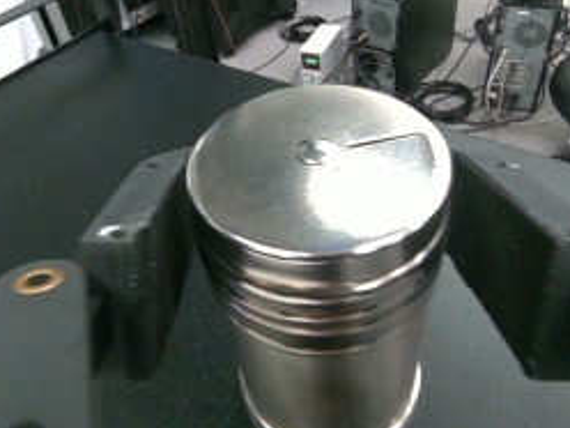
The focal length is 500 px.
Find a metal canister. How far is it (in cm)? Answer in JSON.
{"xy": [320, 164], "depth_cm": 7.2}
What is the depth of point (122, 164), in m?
0.207
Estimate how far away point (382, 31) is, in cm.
143.7
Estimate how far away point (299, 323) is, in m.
0.067
